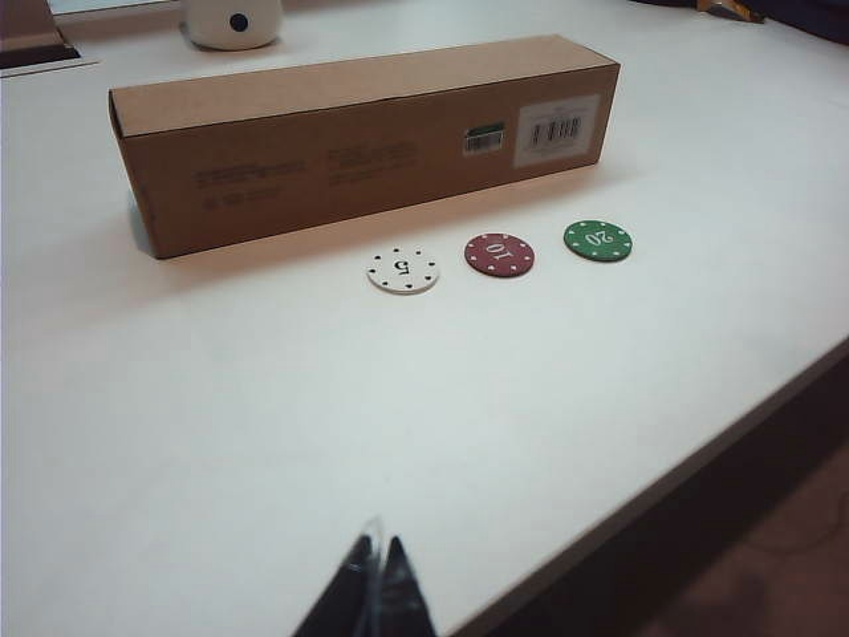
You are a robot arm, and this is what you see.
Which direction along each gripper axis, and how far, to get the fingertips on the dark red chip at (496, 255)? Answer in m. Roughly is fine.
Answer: Right 0.04 m, down 0.05 m, forward 0.24 m.
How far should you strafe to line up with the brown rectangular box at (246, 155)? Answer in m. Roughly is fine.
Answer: Left 0.09 m.
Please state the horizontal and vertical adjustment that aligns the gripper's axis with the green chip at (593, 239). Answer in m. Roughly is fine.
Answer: Right 0.10 m, down 0.05 m.
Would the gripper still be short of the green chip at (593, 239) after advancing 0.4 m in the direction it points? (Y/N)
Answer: N.
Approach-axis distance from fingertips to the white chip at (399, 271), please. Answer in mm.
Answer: 222 mm.
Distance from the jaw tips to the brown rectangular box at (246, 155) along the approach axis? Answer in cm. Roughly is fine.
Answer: 24 cm.
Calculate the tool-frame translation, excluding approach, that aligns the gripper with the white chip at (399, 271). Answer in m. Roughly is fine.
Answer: Left 0.01 m, down 0.05 m.
